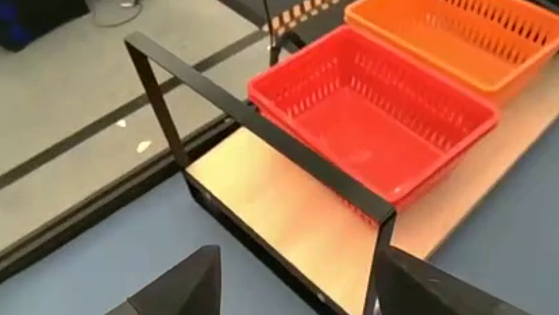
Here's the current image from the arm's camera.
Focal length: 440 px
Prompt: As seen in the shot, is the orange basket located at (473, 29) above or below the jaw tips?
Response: In the shot, the orange basket located at (473, 29) is above the jaw tips.

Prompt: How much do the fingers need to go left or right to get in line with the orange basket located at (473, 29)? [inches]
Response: From here, 7.3 inches right.

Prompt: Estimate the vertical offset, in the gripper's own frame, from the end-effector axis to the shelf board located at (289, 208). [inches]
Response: It's 2.9 inches down in the gripper's frame.

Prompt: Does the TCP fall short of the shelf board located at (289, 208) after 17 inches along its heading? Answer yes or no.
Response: No.

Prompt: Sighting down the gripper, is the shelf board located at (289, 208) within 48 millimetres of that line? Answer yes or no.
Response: No.

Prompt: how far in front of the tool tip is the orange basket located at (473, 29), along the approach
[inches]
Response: Still 13.1 inches.

